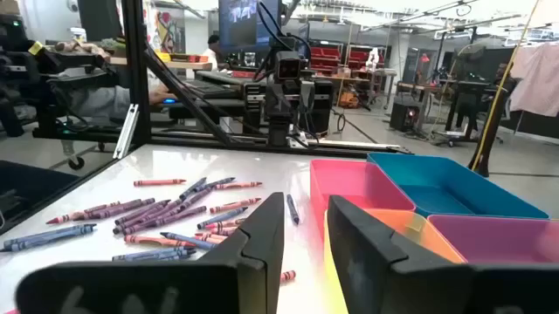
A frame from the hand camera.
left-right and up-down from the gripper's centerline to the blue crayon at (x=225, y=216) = left by 85 millimeters, then down by 143 millimeters
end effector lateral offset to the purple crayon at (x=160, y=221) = left by 162 millimeters
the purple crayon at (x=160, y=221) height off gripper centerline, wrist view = down by 139 millimeters
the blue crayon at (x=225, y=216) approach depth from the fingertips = 219 millimeters
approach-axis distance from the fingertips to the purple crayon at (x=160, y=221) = 200 millimeters
